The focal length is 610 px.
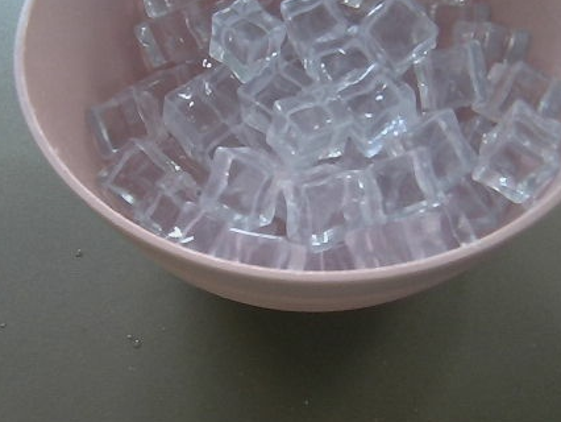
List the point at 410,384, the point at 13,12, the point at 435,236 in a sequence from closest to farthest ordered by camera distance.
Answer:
the point at 435,236, the point at 410,384, the point at 13,12

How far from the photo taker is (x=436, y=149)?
0.222 meters

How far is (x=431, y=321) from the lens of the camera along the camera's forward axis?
0.256 m

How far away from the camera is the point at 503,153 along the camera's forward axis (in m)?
0.214

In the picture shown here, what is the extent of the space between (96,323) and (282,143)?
11.2 cm

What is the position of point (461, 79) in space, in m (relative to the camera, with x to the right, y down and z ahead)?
(0.067, -0.049, 0.235)

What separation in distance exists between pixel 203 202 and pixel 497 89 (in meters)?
0.115

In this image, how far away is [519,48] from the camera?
0.245m

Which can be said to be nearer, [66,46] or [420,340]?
[66,46]

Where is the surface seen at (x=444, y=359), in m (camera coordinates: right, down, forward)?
(0.065, 0.059, 0.248)

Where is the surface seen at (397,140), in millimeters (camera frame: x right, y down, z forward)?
(42, -25, 227)

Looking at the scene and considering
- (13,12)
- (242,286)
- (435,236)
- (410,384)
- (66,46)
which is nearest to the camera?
(242,286)

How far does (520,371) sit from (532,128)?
0.097m

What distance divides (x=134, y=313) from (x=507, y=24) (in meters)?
0.194

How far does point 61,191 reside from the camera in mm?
292

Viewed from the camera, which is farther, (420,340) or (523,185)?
(420,340)

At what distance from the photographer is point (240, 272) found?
0.163 meters

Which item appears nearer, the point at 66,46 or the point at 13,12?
the point at 66,46

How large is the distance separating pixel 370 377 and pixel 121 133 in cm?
13.9

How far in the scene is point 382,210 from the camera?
21.3 centimetres

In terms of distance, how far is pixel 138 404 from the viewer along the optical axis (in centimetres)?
24.0

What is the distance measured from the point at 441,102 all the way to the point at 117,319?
15.8cm

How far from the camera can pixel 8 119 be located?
1.033 feet
